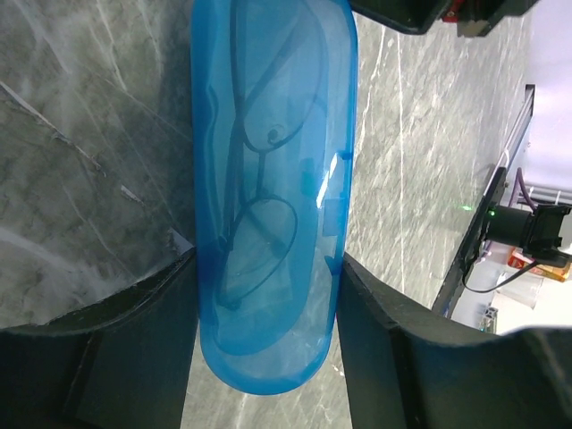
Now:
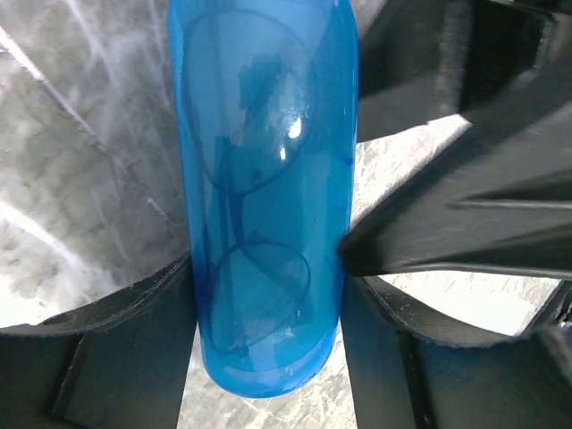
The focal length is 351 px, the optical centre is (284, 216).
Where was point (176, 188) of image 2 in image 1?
[146, 172]
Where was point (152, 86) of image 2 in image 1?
[105, 69]
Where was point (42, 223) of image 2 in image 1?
[16, 230]
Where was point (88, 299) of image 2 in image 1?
[79, 299]
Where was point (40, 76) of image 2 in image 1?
out of view
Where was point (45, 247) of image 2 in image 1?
[24, 253]
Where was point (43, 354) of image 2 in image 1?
on the gripper
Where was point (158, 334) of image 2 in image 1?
on the gripper
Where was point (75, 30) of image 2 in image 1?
[13, 14]
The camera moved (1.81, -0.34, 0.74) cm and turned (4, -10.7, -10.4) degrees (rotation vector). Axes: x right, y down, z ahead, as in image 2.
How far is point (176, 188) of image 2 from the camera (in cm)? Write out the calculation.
Same point in image 1: (146, 172)
Lens distortion: small
With the camera's turn undone = (146, 172) rotated by (-4, 10.7, 10.4) degrees = (225, 181)
Disparity in x = 225 - 176 = 49 px
Pixels from centre = 225 - 284 = -59 px
Depth = (focal length * move right - pixels from centre * move ahead) / disparity = (351 * 1.81 - (-59) * 0.74) / 49 = (635.31 - (-43.66)) / 49 = 678.97 / 49 = 13.9 cm
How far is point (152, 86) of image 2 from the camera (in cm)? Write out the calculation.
Same point in image 1: (105, 69)
Lens distortion: small
With the camera's turn undone = (105, 69) rotated by (-4, 10.7, 10.4) degrees = (208, 84)
Disparity in x = 208 - 152 = 56 px
Pixels from centre = 208 - 284 = -76 px
Depth = (focal length * move right - pixels from centre * move ahead) / disparity = (351 * 1.81 - (-76) * 0.74) / 56 = (635.31 - (-56.24)) / 56 = 691.55 / 56 = 12.3 cm
